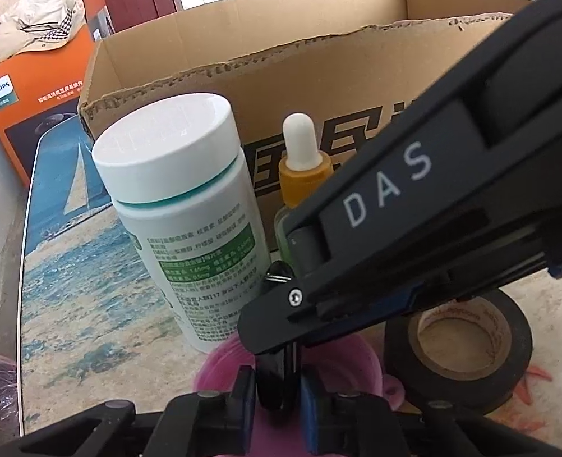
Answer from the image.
Q: Is the surface at 476,301 less than 10 centimetres out from the lens?
A: No
Q: Is the surface at 507,169 nearer the camera than the surface at 322,55, or is it the reverse?
A: The surface at 507,169
Q: Distance of the surface at 59,69 from the lens? Roughly is fine.
A: About 106 centimetres
Q: Need the closer of the surface at 53,96 and the surface at 84,451 to the camera.
A: The surface at 84,451
Q: Depth of the surface at 205,124 from the viewer? Roughly is fine.
A: About 13 centimetres
